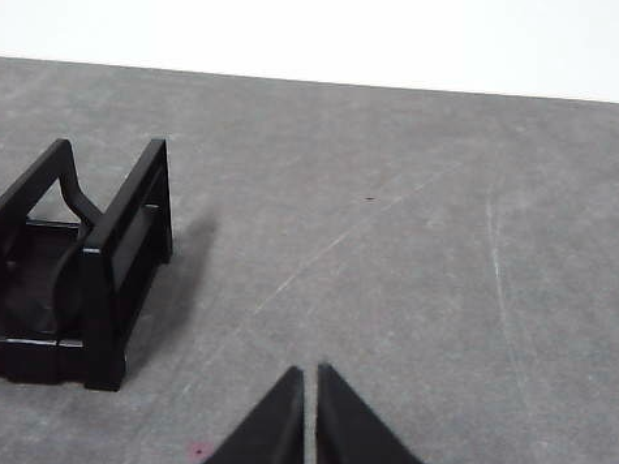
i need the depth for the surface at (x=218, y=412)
268 millimetres
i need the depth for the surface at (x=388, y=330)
326 millimetres
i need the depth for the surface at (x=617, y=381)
305 millimetres
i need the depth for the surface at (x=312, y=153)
526 millimetres
